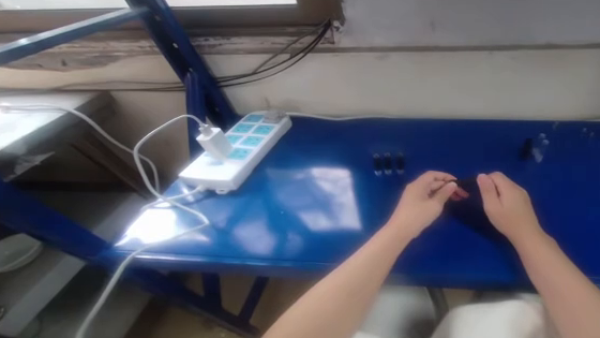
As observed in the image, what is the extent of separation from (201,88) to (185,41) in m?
0.112

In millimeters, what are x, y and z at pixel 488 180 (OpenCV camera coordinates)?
(234, 22, 381)

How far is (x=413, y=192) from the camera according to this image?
0.409 m

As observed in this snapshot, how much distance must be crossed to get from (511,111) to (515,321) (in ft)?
1.448

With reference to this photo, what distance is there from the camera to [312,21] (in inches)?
21.84

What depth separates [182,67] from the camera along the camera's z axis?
2.228 ft

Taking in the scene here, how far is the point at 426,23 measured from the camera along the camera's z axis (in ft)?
1.630

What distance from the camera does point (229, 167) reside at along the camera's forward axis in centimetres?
59.0

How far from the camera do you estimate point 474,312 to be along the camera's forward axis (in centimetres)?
34.5

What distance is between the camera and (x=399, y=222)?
0.382 m

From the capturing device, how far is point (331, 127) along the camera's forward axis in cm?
67.9

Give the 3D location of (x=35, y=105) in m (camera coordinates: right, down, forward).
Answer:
(-0.499, -0.173, 0.817)

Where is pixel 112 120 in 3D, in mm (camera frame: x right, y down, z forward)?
(-412, -155, 910)

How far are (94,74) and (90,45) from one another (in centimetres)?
7.6

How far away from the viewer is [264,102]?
2.428ft
